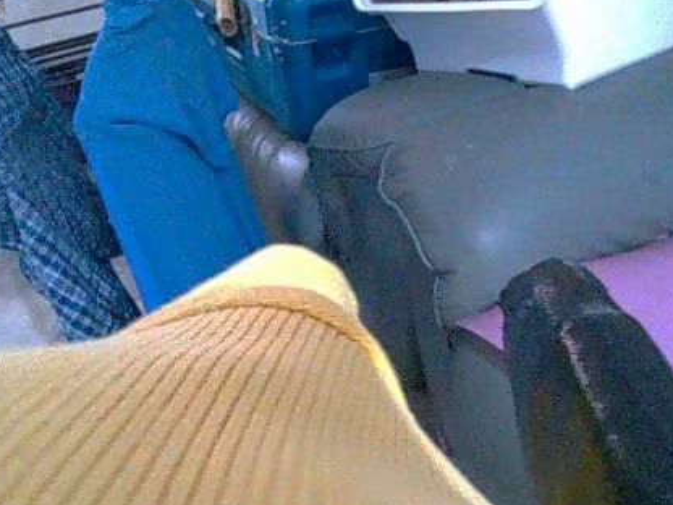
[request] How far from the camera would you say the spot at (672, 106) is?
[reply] Approx. 75.0 centimeters
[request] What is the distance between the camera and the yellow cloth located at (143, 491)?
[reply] Approx. 6.6 centimeters
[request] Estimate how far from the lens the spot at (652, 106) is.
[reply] Approx. 74.8 centimeters
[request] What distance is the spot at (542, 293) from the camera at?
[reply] Approx. 9.4 centimeters
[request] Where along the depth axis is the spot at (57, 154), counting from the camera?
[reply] Approx. 79.6 centimeters
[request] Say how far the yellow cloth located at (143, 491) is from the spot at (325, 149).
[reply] Approx. 82.7 centimeters
